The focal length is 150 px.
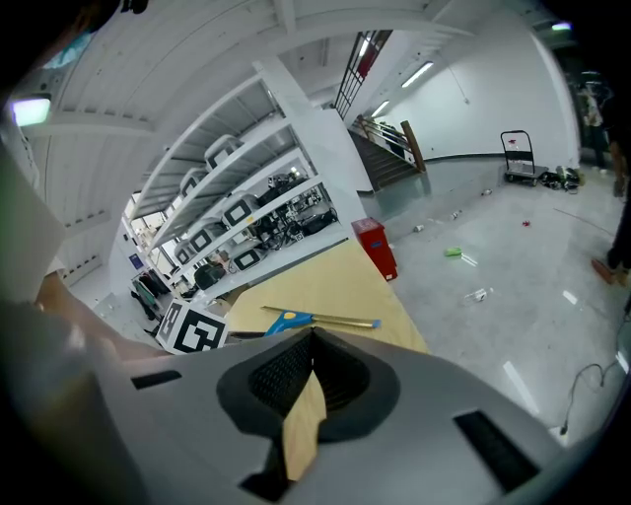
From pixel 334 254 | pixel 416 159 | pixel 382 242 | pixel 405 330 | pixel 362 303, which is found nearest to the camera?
pixel 405 330

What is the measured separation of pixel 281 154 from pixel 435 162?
15.116 ft

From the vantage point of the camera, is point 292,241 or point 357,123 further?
point 357,123

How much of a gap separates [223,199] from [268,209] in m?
0.914

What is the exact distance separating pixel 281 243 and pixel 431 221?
1892 millimetres

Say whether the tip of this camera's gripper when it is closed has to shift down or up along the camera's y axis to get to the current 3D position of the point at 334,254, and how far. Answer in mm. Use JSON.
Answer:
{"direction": "up", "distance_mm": 54}

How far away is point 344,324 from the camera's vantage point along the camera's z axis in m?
0.255

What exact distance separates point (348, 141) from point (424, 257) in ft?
9.073

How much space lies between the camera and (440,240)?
127.9 cm

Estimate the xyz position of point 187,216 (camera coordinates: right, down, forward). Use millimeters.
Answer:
(-1263, -393, 1219)

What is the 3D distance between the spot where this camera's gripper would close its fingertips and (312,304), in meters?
0.265

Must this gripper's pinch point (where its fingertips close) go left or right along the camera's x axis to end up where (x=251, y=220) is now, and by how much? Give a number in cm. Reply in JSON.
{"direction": "left", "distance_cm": 42.4}

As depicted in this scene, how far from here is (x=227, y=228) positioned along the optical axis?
4.318 ft

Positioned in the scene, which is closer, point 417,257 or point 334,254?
point 334,254

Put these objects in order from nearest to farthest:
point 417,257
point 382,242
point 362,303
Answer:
point 362,303
point 382,242
point 417,257

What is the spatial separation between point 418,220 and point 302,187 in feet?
5.457

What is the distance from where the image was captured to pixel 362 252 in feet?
1.463

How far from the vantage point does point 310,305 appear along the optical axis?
1.186 feet

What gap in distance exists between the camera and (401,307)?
0.226 meters

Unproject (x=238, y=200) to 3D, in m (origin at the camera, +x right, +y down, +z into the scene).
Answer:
(-0.612, -0.447, 1.105)

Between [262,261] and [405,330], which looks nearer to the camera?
[405,330]

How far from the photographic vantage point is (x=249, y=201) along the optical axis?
1145mm

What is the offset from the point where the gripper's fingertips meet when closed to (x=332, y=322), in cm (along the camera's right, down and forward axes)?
(4.5, 7.6, 16.4)

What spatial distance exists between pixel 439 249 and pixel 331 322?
1.517 m

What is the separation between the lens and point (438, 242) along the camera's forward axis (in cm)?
127.6

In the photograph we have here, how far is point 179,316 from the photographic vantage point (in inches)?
5.37

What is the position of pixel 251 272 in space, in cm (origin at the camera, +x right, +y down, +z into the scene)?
(-54.1, 15.5, 126.1)
